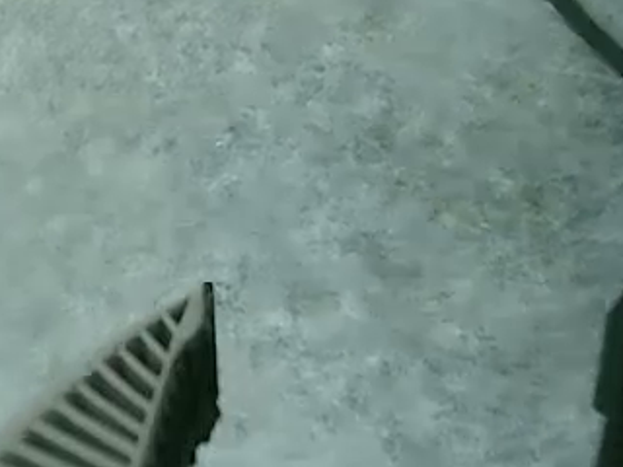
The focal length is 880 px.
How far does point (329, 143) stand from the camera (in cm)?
27.7

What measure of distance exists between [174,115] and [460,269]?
0.396 ft

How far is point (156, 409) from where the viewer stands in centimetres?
10.0

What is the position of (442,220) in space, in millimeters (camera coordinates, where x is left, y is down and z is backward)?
(-38, -4, -254)

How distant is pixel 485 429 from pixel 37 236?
18.2cm

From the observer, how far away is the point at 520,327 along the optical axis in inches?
9.41

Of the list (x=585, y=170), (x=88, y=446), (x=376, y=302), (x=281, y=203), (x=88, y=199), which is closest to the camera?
(x=88, y=446)

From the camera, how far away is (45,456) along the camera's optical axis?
0.306 feet

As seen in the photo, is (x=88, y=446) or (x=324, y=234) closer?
(x=88, y=446)

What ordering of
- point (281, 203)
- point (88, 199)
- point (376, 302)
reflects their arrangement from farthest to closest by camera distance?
1. point (88, 199)
2. point (281, 203)
3. point (376, 302)

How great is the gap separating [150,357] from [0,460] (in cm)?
2.3

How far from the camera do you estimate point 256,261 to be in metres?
0.283

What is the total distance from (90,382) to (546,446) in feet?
0.516

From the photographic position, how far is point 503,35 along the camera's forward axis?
255 millimetres

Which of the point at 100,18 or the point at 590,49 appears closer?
the point at 590,49

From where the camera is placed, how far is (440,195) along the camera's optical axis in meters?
0.256

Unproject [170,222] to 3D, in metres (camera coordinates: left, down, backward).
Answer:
(0.049, -0.004, -0.303)

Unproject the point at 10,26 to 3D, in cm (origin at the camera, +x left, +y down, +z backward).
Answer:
(12.5, -8.6, -36.1)

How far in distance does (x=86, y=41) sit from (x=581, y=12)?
0.189 meters

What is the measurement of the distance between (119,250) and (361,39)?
0.113 meters

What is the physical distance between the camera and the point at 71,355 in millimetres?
313

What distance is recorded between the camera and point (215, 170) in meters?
0.297

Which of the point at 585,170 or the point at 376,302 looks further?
the point at 376,302
